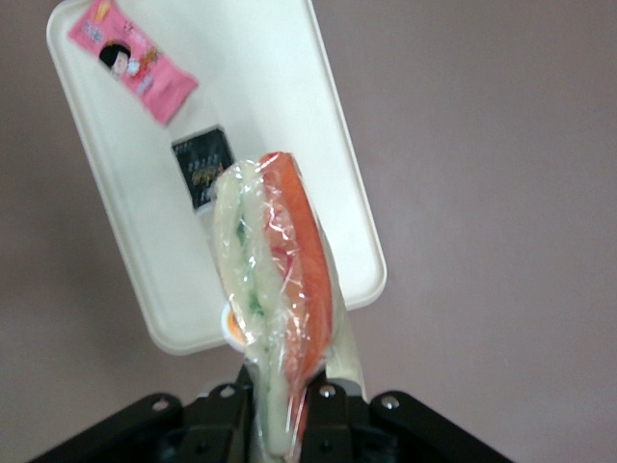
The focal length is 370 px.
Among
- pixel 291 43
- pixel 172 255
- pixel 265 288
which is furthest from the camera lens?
pixel 172 255

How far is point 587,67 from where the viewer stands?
371 millimetres

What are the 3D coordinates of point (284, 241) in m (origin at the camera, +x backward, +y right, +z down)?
(-0.129, -0.010, 0.003)

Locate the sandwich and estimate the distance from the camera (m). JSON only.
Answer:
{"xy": [275, 289], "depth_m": 0.124}

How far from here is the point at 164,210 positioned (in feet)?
1.304

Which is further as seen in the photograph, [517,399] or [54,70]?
[517,399]

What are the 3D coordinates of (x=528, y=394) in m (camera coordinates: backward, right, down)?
(-0.413, 0.242, 0.183)

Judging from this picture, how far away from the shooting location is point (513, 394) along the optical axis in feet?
1.355

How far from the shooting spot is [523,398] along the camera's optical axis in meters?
0.413

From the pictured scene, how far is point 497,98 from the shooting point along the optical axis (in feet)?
1.237

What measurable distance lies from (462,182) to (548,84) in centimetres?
13.0

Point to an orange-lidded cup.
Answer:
[229, 328]

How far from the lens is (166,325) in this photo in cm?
41.1

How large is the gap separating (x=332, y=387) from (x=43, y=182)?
426 mm

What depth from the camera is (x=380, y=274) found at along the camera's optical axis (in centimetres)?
39.9

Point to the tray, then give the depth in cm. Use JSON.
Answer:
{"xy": [251, 116], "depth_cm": 38.4}

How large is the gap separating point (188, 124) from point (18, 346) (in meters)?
0.321

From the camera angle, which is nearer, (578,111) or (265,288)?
(265,288)

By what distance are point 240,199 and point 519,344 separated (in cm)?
39.7

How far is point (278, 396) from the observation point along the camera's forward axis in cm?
11.4
